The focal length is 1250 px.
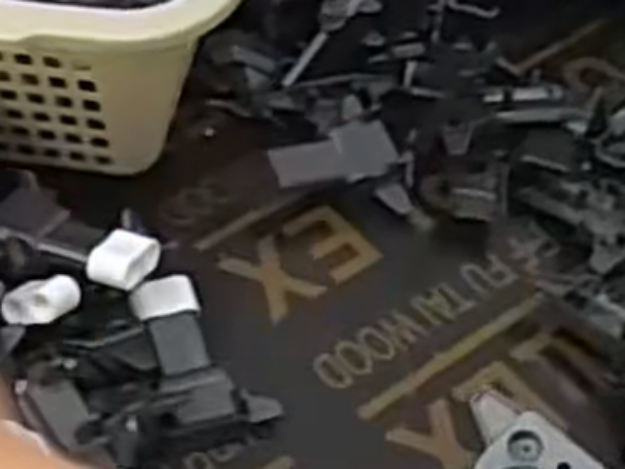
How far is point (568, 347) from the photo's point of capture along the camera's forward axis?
0.516m

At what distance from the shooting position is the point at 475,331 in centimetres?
51.6

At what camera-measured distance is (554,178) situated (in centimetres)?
56.2

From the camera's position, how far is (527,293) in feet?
1.731

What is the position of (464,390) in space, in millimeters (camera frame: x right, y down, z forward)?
(55, 59, 495)

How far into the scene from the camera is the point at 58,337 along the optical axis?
45.0 centimetres

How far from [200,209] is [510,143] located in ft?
0.453

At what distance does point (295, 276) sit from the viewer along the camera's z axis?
524 millimetres

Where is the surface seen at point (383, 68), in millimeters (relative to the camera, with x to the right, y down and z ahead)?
(30, -76, 591)

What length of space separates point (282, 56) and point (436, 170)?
86 mm

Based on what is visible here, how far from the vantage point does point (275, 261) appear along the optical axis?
526mm

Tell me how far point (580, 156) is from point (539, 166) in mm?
24

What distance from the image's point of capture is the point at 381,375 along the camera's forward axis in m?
0.494

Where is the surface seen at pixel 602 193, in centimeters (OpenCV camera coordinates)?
(11.7, -1.7, 56.0)

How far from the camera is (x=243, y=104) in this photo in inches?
22.32
